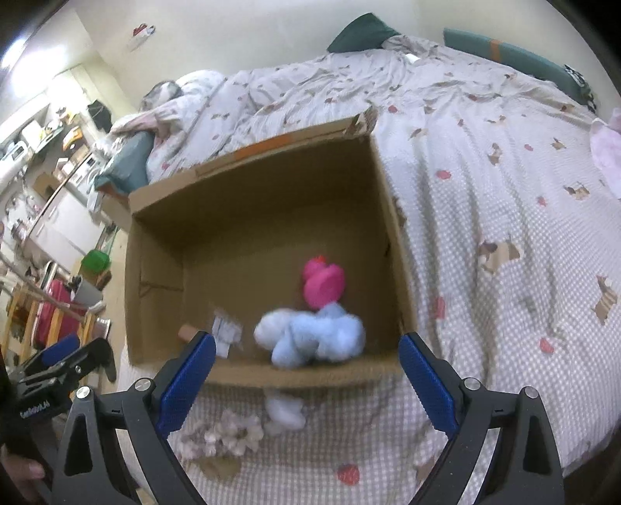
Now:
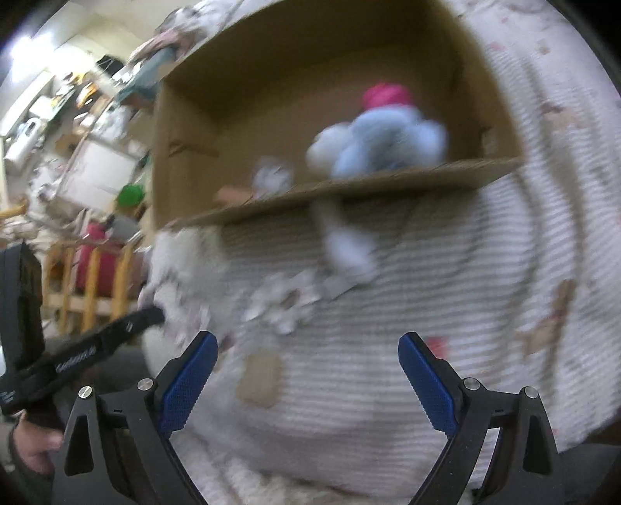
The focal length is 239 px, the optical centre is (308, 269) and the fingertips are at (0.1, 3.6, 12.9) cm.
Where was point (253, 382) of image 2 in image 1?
[216, 470]
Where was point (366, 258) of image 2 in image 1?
[297, 416]
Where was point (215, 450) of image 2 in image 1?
out of view
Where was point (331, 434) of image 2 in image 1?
out of view
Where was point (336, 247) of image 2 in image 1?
[274, 410]
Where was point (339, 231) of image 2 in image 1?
[276, 399]
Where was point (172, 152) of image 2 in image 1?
[141, 293]
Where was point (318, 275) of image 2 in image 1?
[262, 419]
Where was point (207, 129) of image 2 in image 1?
[172, 263]
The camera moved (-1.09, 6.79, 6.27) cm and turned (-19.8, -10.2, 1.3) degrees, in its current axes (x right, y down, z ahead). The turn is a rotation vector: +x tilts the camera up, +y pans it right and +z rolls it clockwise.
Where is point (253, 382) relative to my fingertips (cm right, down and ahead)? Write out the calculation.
Same point in image 1: (216, 470)
Lens distortion: too large to triangulate
Depth ≈ 18.7 cm
Right of the camera ≈ -4.8 cm
Down from the camera ≈ 9.8 cm
Offset = (right, down, depth) - fingertips = (-4.8, 9.8, 18.7) - (0.1, 3.6, 12.9) = (-4.9, 6.2, 5.8) cm
Between the fingers? no
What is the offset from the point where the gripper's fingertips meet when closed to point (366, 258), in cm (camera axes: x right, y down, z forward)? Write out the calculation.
Same point in image 1: (297, 416)
Lens distortion: too large to triangulate
Depth ≈ 15.0 cm
Right of the camera = (x - centre x) × depth / focal length = (366 - 308) × 15.0 / 239 = 3.6 cm
Down from the camera = (y - centre y) × depth / focal length = (258 - 269) × 15.0 / 239 = -0.7 cm
Offset = (right, down, depth) - fingertips = (3.6, -0.7, 15.0) - (0.1, 3.6, 12.9) = (3.5, -4.3, 2.1) cm
Between the fingers? no
